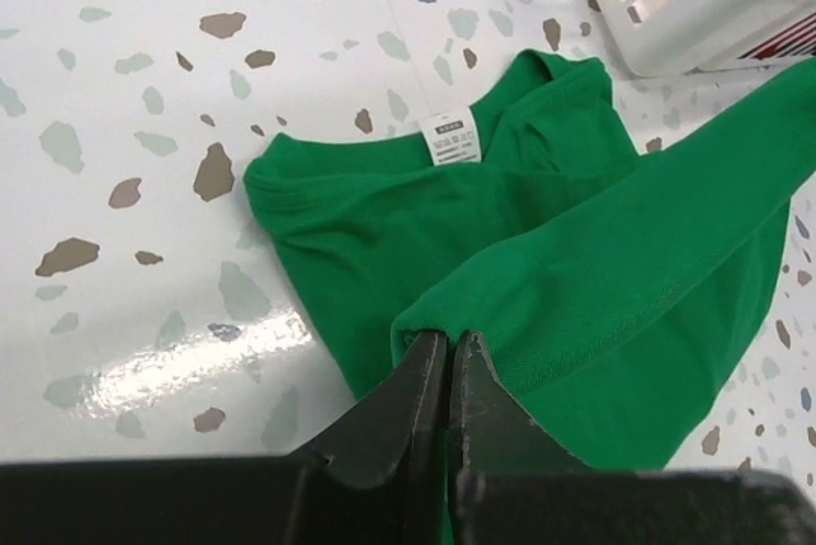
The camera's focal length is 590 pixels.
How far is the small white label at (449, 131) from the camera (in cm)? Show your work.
Physical span ≈ 2.4 cm
Endpoints: (445, 114), (457, 162)
Span in the image = √((457 − 445)² + (162 − 114)²) = 49 px
Distance = focal length × physical span ÷ span in the image = 590 × 2.4 ÷ 49 = 28.9 cm
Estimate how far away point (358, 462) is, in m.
0.070
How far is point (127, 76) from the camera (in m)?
0.225
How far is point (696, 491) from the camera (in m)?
0.033
